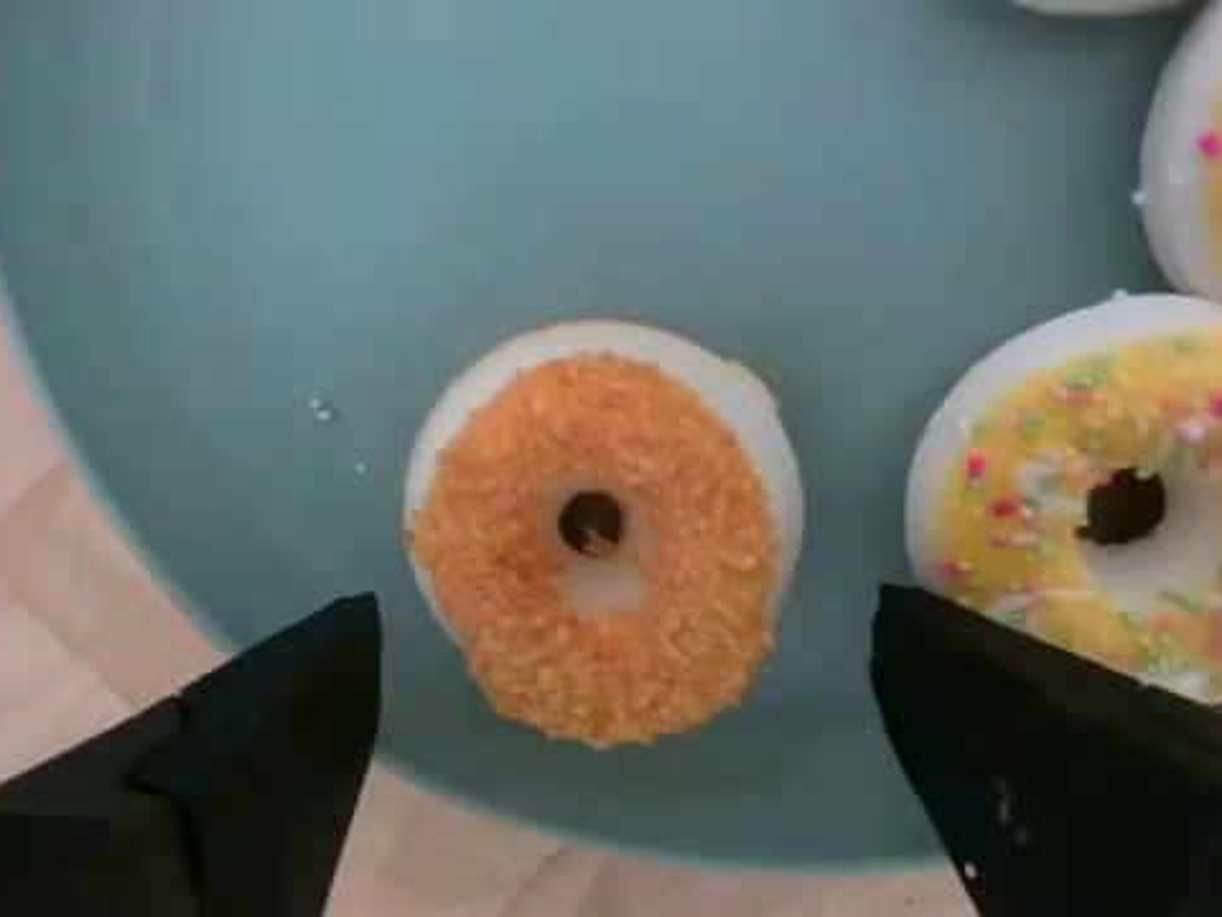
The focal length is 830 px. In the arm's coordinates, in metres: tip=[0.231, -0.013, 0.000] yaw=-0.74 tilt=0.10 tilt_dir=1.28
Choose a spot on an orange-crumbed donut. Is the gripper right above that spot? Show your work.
Orange-crumbed donut: at (596, 528)
Where the gripper would land: (617, 591)
Gap right in the picture ≈ -0.003 m
Gap up in the picture ≈ 0.008 m
Picture right, in the arm's axes = (cos(yaw), sin(yaw)) = (cos(-0.74), sin(-0.74)) = (0.738, -0.674)
Picture up, in the arm's axes = (-sin(yaw), cos(yaw)) = (0.674, 0.738)
Move = gap right × picture right + gap up × picture up = -0.003 × (0.738, -0.674) + 0.008 × (0.674, 0.738) = (0.003, 0.008) m
Goal = tip + move = (0.231, -0.013) + (0.003, 0.008) = (0.234, -0.005) m
Length of the move = √(0.003² + 0.008²) = 0.009 m
Lined up (within 0.02 m)? 0.009 < 0.02, so yes
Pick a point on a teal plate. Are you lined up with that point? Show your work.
Teal plate: at (357, 156)
Where the gripper would land: (617, 591)
Gap right in the picture ≈ -0.038 m
Gap up in the picture ≈ 0.060 m
Picture right, in the arm's axes = (cos(yaw), sin(yaw)) = (cos(-0.74), sin(-0.74)) = (0.738, -0.674)
Picture up, in the arm's axes = (-sin(yaw), cos(yaw)) = (0.674, 0.738)
Move = gap right × picture right + gap up × picture up = -0.038 × (0.738, -0.674) + 0.060 × (0.674, 0.738) = (0.012, 0.070) m
Goal = tip + move = (0.231, -0.013) + (0.012, 0.070) = (0.243, 0.057) m
Length of the move = √(0.012² + 0.070²) = 0.071 m
Lined up (within 0.02 m)? 0.071 ≥ 0.02, so no
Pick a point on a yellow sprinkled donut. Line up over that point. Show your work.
Yellow sprinkled donut: at (1126, 523)
Where the gripper would land: (617, 591)
Gap right in the picture ≈ 0.068 m
Gap up in the picture ≈ 0.010 m
Picture right, in the arm's axes = (cos(yaw), sin(yaw)) = (cos(-0.74), sin(-0.74)) = (0.738, -0.674)
Picture up, in the arm's axes = (-sin(yaw), cos(yaw)) = (0.674, 0.738)
Move = gap right × picture right + gap up × picture up = 0.068 × (0.738, -0.674) + 0.010 × (0.674, 0.738) = (0.057, -0.038) m
Goal = tip + move = (0.231, -0.013) + (0.057, -0.038) = (0.288, -0.051) m
Length of the move = √(0.057² + (-0.038)²) = 0.069 m
Lined up before moving (within 0.02 m)? 0.069 ≥ 0.02, so no
